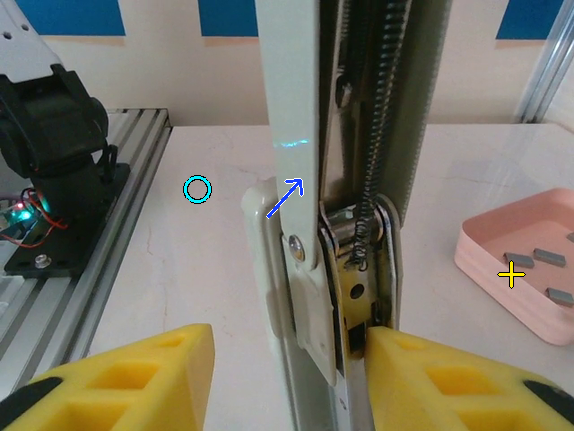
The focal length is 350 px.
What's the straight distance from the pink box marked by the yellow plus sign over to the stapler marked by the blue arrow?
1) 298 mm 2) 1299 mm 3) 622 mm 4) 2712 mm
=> 1
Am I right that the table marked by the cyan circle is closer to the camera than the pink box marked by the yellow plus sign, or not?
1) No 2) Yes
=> 1
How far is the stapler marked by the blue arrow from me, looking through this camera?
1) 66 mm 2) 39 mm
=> 1
